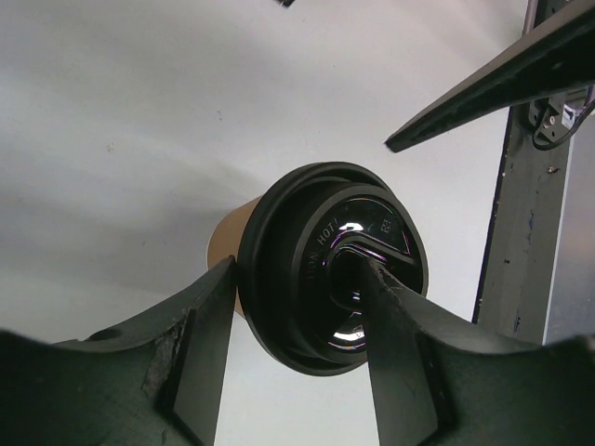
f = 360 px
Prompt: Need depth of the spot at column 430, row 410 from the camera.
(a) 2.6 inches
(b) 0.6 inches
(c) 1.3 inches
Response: a

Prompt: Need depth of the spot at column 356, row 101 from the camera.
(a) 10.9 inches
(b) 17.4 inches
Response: a

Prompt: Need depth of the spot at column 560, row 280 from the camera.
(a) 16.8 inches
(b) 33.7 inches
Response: a

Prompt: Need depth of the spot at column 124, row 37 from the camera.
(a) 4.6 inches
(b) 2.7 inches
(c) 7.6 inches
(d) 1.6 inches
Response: c

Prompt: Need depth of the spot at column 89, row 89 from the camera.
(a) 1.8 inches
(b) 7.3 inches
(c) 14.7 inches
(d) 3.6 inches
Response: b

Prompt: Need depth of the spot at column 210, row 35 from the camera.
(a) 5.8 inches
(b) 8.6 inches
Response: b

